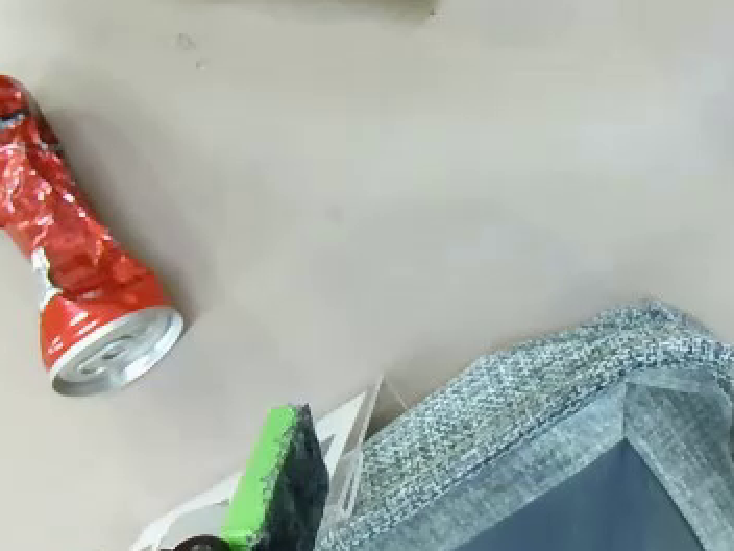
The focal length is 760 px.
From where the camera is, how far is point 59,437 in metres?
0.294

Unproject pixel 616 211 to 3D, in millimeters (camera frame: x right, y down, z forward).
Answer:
(79, -19, 229)

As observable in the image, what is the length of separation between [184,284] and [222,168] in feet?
0.149

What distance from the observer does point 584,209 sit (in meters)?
0.232

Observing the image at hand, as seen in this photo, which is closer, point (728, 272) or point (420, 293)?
point (728, 272)

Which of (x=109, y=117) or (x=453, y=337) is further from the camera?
(x=109, y=117)

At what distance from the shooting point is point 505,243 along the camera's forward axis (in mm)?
240

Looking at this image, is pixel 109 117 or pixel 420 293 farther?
pixel 109 117

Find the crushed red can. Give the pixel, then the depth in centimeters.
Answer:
[44,236], 24.8 centimeters

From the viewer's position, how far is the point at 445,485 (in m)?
0.170

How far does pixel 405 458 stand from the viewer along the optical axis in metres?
0.182

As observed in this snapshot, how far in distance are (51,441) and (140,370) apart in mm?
61

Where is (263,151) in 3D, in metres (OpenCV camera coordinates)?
(-0.037, -0.044, 0.265)

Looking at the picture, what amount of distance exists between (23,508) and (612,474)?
24.3cm

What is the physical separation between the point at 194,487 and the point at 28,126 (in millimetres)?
148

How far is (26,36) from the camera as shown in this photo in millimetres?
300

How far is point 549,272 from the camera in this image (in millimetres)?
236

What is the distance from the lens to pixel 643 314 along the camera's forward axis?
0.731ft
